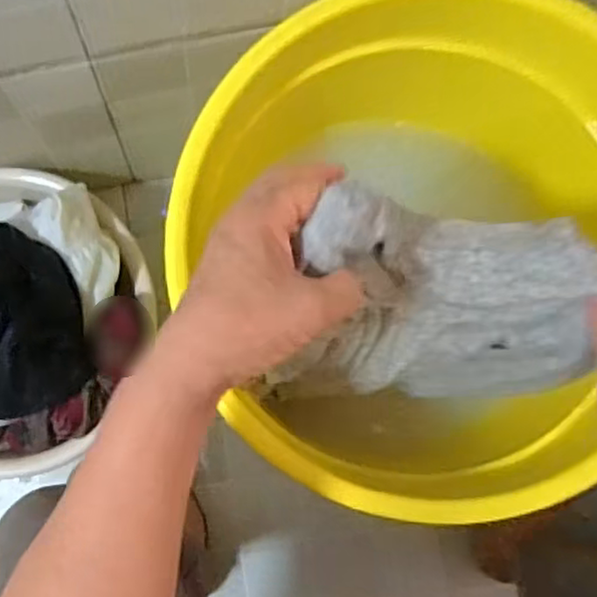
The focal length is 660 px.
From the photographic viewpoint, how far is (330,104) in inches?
25.16

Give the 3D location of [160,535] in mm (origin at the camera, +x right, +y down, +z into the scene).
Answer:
(-63, 108, 288)

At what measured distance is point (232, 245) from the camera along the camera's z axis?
32.0 centimetres

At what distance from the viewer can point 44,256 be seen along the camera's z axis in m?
0.588

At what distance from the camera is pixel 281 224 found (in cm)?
32.9

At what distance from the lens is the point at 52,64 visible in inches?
20.46

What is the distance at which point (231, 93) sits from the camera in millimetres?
480

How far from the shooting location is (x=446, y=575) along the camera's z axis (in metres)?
0.791

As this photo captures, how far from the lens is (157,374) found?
0.292 meters

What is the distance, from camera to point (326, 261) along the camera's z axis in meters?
0.345

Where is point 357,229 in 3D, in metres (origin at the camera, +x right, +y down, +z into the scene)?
(0.024, -0.033, 0.348)

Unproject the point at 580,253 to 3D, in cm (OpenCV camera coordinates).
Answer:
(14.6, -2.2, 41.1)
